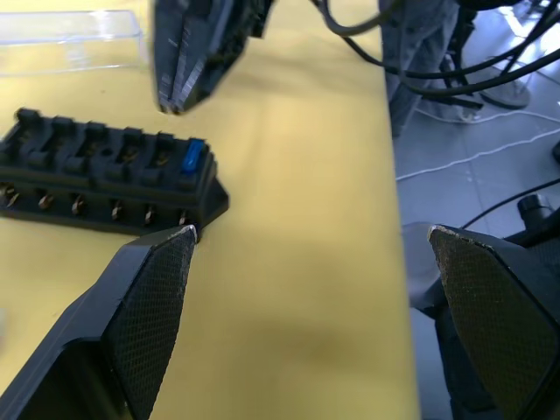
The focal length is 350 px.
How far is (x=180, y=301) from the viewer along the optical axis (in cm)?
9.0

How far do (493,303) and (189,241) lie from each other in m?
0.079

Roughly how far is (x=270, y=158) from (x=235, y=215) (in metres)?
0.049

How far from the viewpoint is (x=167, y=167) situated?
152 mm

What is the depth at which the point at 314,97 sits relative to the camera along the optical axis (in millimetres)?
262

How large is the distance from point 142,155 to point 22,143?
0.051 m

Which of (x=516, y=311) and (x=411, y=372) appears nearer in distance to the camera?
(x=516, y=311)

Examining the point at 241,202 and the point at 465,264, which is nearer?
the point at 465,264

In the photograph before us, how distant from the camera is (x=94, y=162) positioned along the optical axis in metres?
0.147

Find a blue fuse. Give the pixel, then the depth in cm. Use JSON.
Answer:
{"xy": [193, 157], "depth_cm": 15.0}

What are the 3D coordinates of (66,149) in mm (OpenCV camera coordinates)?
(-94, -25, 148)

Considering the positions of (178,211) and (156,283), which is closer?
(156,283)

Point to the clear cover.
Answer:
(71,39)

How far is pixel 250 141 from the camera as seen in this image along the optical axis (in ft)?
0.729

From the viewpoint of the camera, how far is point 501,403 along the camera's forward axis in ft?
0.227

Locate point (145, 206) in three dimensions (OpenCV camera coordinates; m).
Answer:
(-0.061, -0.001, 0.153)

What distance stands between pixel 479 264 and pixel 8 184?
184 millimetres

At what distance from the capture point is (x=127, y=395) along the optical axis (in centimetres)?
6.2

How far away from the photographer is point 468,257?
0.085m
